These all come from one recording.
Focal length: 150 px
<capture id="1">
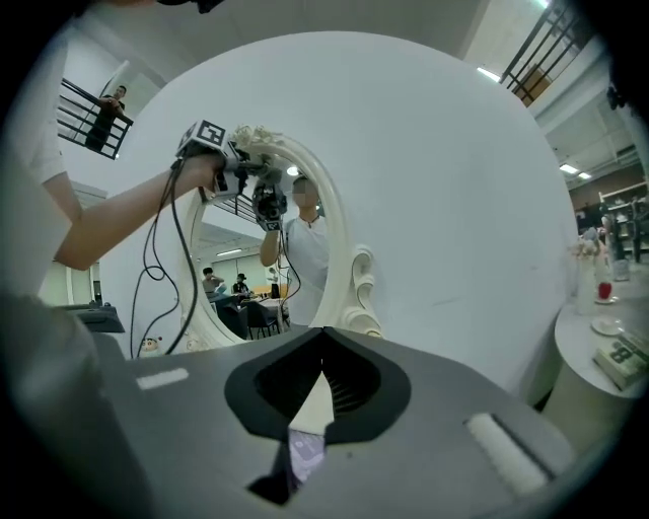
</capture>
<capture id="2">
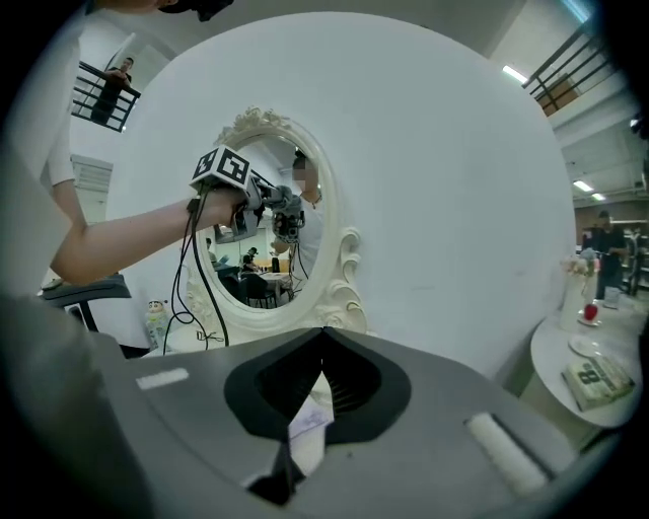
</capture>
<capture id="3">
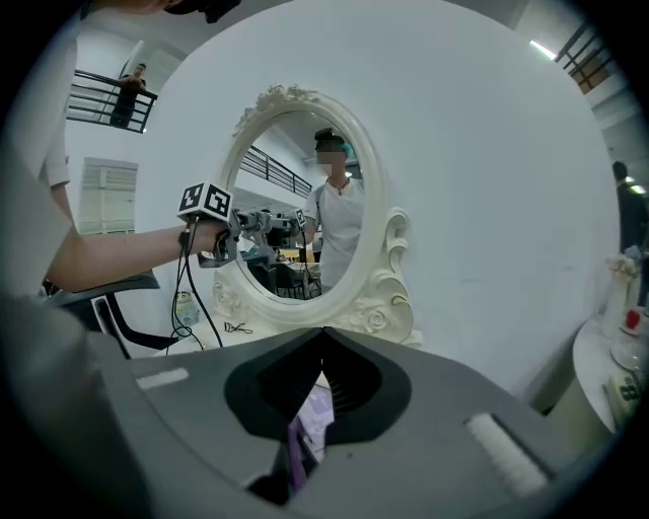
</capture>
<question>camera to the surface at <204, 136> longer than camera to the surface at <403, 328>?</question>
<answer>yes</answer>
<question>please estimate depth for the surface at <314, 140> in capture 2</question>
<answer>34.6 centimetres</answer>
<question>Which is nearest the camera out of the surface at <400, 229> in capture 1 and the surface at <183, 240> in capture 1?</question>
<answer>the surface at <400, 229> in capture 1</answer>
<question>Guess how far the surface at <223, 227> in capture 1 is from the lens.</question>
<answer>317.9 centimetres</answer>
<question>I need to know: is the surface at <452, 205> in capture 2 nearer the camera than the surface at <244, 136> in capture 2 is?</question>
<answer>yes</answer>
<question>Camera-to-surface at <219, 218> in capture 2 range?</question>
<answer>22.6 centimetres</answer>
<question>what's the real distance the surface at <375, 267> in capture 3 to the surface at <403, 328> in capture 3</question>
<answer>15.8 centimetres</answer>
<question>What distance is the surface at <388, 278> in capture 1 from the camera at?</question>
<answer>31.7 centimetres</answer>
